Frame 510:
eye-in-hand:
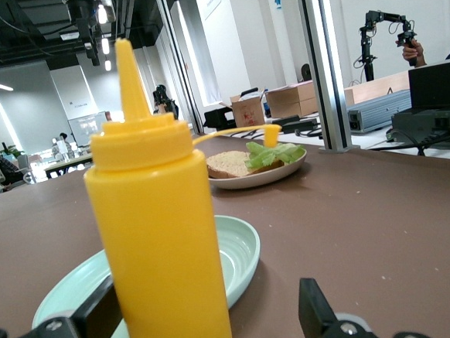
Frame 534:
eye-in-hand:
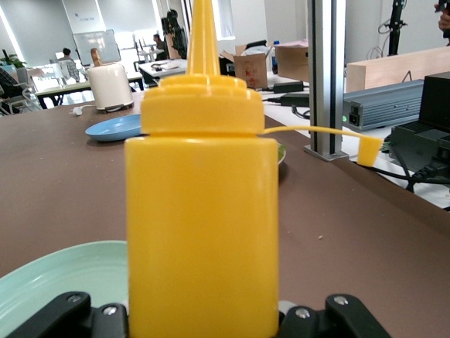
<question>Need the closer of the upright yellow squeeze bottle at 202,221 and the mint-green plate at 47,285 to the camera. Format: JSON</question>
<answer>{"result": "upright yellow squeeze bottle"}</answer>
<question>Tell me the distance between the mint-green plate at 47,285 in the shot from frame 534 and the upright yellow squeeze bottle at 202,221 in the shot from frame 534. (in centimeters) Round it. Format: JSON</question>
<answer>{"result_cm": 30}</answer>
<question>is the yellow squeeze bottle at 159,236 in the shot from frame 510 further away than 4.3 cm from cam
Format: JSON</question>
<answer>{"result": true}</answer>
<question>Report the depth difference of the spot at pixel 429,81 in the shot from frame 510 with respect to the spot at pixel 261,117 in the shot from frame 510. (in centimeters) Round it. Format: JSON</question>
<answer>{"result_cm": -84}</answer>
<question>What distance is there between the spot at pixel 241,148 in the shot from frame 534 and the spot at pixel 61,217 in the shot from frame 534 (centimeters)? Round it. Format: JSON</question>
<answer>{"result_cm": 45}</answer>
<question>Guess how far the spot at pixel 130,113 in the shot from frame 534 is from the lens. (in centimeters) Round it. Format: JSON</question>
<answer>{"result_cm": 106}</answer>
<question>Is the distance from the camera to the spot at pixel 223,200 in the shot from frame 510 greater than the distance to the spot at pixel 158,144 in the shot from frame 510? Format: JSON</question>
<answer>{"result": true}</answer>
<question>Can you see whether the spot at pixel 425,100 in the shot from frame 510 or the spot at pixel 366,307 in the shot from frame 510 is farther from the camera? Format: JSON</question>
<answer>{"result": "spot at pixel 425,100 in the shot from frame 510"}</answer>
